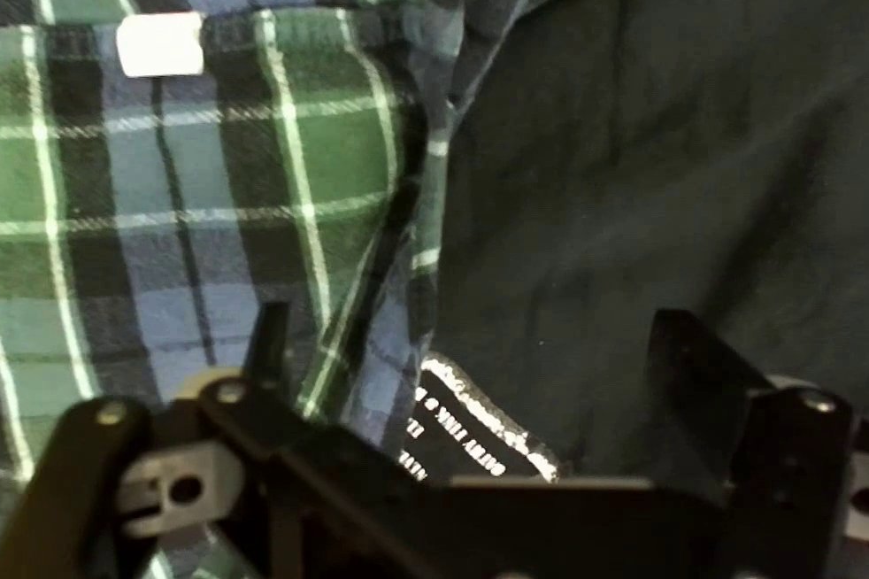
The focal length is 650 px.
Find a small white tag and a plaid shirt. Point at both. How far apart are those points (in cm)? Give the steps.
Small white tag: at (159, 37), depth ≈ 18.9 cm
Plaid shirt: at (166, 201), depth ≈ 19.9 cm
Difference across the image ≈ 4.7 cm
Depth difference = 19.9 − 18.9 = 1.0 cm
Distance = √(difference across the image² + depth difference²) = √(4.7² + 1.0²) = 4.8 cm
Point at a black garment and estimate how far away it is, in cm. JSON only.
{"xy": [686, 173], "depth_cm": 21.5}
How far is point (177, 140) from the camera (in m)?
0.193
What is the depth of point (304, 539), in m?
0.098
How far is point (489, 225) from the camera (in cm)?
23.9
